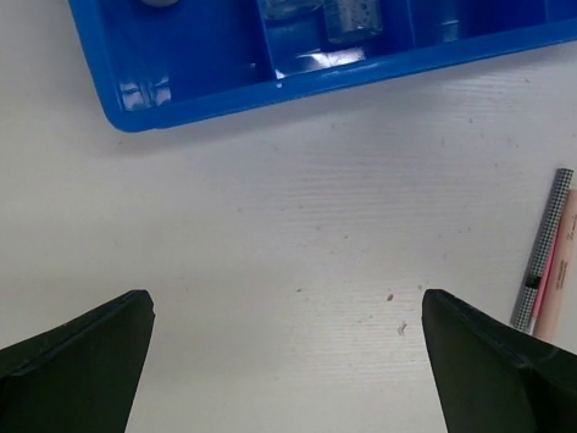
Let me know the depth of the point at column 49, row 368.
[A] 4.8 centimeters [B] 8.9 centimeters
B
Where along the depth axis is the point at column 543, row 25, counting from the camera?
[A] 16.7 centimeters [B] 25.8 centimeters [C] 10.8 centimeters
B
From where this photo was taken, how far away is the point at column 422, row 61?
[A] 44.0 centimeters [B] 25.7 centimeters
B
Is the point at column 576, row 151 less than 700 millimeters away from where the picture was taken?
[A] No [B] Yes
B
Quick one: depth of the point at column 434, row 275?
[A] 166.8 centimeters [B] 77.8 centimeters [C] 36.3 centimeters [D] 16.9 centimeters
C
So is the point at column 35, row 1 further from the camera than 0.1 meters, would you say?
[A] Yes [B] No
A
